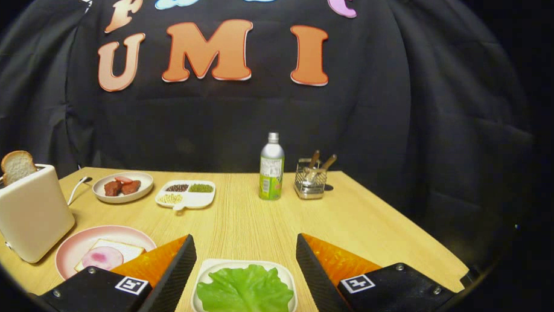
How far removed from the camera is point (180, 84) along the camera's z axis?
702 mm

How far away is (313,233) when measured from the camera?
395 millimetres

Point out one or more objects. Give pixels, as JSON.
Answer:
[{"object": "crinkly green lettuce leaf", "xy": [246, 300]}]

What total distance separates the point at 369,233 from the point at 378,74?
75.6 centimetres

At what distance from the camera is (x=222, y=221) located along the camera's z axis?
425 millimetres

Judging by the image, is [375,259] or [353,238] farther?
[353,238]

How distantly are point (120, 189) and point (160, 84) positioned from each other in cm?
53.0

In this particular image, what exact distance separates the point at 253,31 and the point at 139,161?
865 millimetres

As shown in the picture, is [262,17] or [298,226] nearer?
[298,226]

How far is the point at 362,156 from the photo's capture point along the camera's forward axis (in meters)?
0.857

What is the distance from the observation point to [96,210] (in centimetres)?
33.7

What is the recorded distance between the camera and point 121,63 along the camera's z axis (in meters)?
0.622

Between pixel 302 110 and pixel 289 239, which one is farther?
pixel 302 110

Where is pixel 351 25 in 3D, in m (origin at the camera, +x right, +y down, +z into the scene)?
(0.376, -0.678, 0.667)

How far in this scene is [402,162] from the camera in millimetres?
853

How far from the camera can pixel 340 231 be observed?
39.9 cm

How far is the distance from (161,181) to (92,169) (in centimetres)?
40.4

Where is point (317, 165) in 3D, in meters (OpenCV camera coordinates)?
(0.125, 0.032, 0.604)
